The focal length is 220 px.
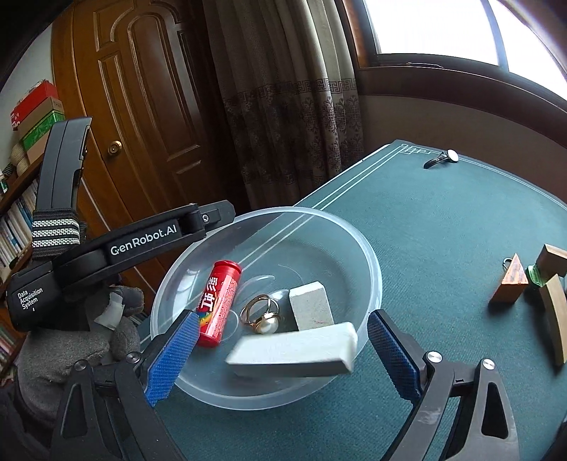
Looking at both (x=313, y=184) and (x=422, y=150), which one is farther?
(x=313, y=184)

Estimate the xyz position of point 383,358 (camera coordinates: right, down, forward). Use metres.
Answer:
(0.047, 0.053, 0.088)

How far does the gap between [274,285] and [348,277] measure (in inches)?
2.98

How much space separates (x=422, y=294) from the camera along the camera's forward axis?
0.17 meters

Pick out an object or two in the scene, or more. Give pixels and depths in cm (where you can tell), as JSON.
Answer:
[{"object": "clear bowl", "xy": [369, 255]}, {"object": "white slab", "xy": [291, 351], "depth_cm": 12.3}]

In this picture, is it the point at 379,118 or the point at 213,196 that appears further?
the point at 213,196

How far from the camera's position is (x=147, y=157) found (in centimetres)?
80.7

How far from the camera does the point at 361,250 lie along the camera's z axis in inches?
7.39

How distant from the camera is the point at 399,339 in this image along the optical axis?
7.9cm

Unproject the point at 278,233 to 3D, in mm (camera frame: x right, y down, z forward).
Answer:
(-9, -21, 289)

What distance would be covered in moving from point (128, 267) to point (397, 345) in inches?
4.84

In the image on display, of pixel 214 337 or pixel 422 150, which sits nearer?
pixel 214 337

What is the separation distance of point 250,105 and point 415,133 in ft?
2.13

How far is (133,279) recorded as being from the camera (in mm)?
887

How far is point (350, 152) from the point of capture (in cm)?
77.7

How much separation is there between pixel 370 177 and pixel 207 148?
0.93m

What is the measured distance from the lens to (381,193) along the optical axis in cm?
30.9

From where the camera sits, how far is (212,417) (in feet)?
0.43
